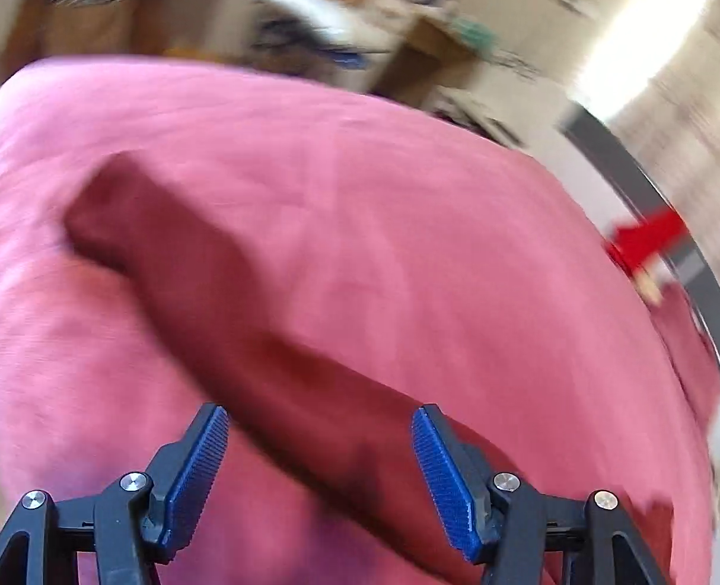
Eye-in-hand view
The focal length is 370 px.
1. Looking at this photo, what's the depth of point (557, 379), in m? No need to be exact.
0.32 metres
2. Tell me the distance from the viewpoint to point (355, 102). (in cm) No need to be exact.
51 centimetres
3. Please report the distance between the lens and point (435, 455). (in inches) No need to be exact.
4 inches
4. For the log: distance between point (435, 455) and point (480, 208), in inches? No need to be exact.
17 inches
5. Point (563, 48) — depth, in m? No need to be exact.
1.43 metres
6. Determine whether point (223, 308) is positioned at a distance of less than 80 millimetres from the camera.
no
